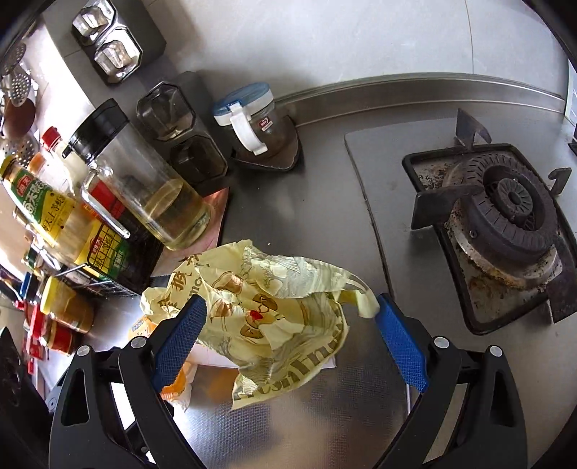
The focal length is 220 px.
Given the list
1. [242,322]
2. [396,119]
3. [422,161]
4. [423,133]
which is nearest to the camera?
[242,322]

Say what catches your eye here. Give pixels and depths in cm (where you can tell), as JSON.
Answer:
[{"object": "crumpled pale yellow wrapper", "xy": [274, 307], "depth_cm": 11.1}, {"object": "dirty gas burner", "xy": [505, 202]}]

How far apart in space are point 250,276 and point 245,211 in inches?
5.83

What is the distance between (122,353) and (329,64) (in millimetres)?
405

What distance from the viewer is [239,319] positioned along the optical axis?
10.8 centimetres

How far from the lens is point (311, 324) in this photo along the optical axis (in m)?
0.10

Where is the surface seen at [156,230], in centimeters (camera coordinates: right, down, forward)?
(-15.6, -0.8, 23.1)

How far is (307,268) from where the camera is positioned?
0.12 meters

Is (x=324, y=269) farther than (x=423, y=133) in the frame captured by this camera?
No

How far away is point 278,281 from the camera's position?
0.12m

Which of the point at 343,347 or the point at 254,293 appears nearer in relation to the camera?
the point at 254,293

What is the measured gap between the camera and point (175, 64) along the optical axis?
24.8 centimetres

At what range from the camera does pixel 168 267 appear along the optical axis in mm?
251

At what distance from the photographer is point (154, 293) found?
127mm

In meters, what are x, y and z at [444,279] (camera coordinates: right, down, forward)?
(0.119, 0.032, 0.136)

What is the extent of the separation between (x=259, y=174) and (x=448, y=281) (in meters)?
0.26

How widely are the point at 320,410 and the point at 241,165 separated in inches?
11.42

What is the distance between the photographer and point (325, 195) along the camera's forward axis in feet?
0.78
